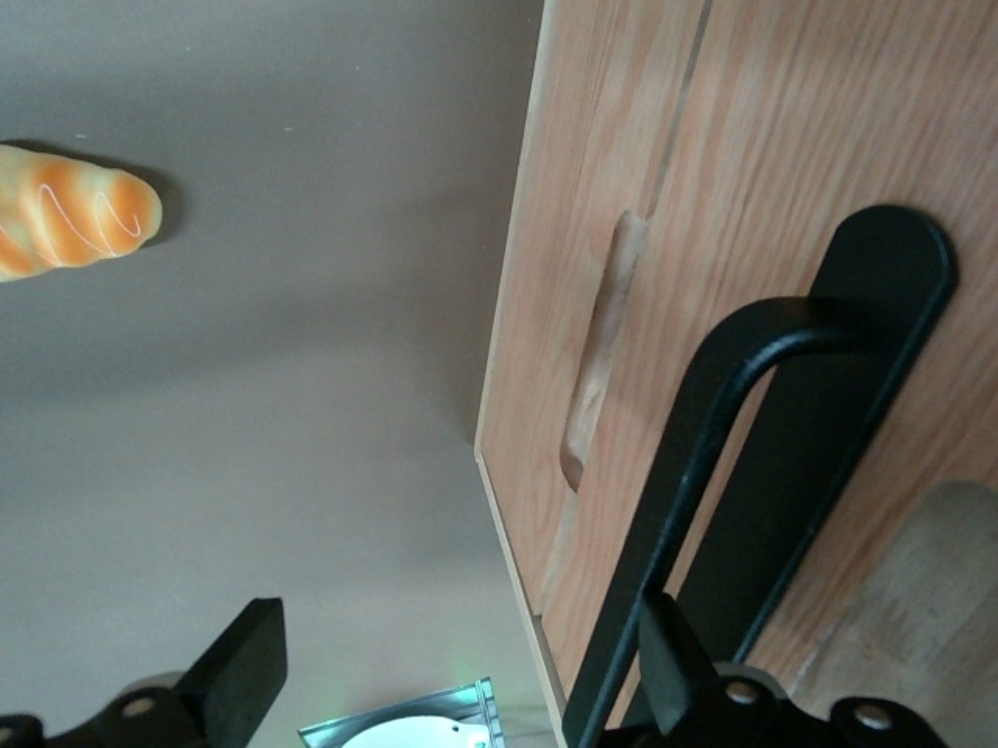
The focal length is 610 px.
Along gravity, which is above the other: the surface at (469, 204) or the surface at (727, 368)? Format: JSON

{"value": "surface at (727, 368)"}

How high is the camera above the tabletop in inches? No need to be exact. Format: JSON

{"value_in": 14}

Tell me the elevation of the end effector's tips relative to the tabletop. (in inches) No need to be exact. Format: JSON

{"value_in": 10}

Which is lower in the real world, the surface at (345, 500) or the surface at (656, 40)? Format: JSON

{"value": "surface at (345, 500)"}

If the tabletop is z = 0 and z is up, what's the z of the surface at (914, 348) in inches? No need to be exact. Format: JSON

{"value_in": 11}

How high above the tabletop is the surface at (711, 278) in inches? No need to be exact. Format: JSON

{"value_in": 8}

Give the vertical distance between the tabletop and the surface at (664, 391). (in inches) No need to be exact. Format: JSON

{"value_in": 8}

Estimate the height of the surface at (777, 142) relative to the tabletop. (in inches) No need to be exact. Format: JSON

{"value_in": 8}

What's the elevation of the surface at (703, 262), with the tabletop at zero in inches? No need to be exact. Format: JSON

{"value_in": 8}

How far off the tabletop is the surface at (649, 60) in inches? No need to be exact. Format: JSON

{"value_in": 5}

